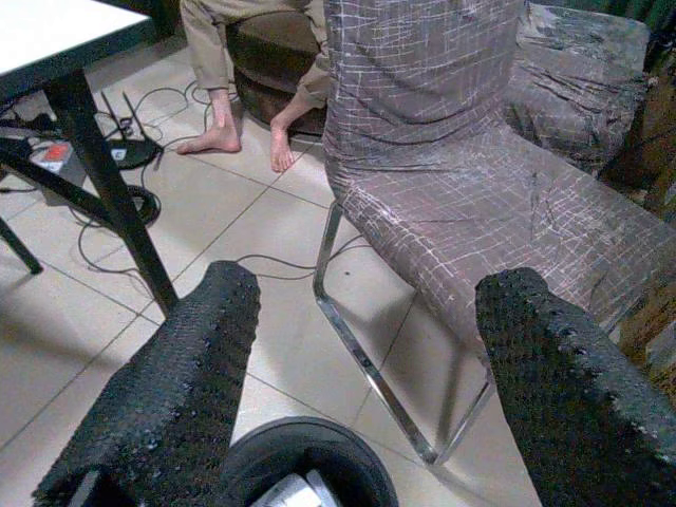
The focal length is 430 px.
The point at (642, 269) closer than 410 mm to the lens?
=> no
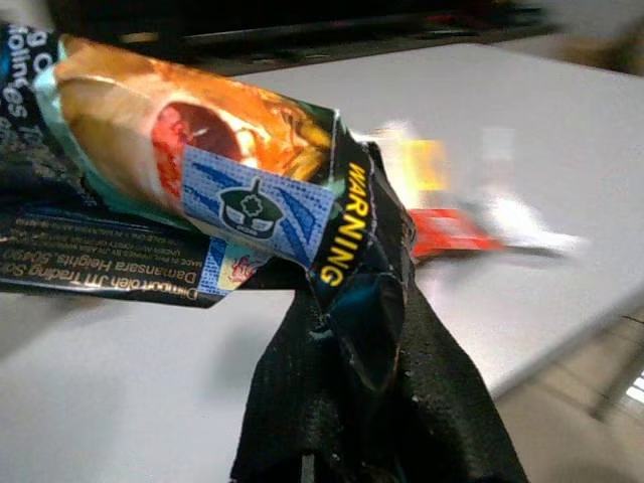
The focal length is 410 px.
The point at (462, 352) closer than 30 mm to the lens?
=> no
